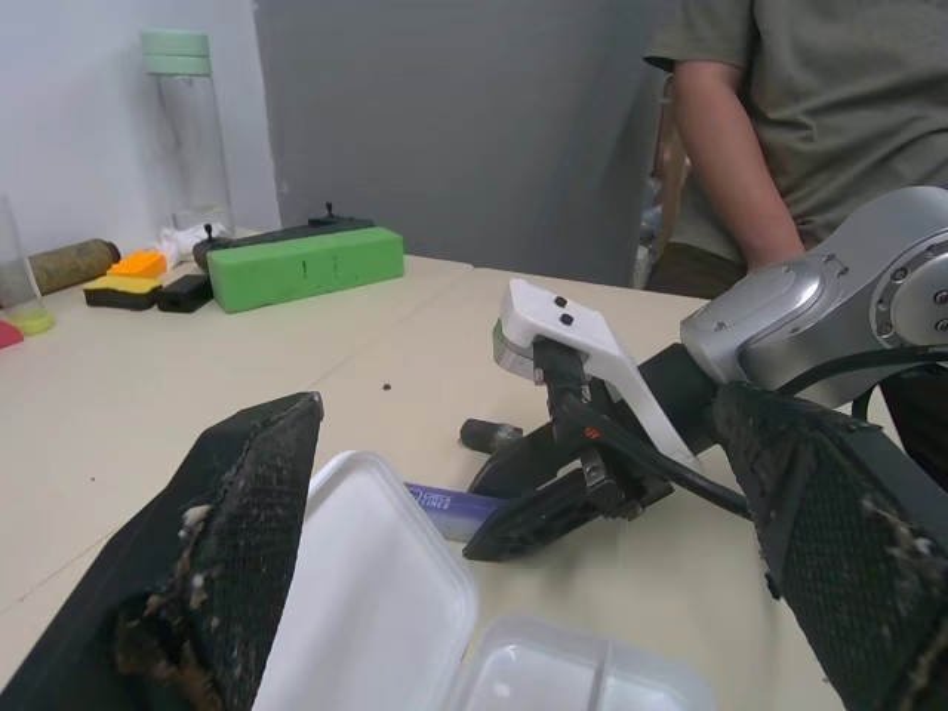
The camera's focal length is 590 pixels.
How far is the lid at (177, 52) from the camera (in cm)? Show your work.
Real size ≈ 6.8 cm
Edge pixels: (142, 52), (209, 52)
Apparent size = 209 - 142 = 67 px
Depth = focal length · real size / apparent size = 590 · 6.8 / 67 = 59.9 cm
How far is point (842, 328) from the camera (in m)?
0.21
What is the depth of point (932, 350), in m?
0.20
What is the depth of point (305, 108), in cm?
84.9
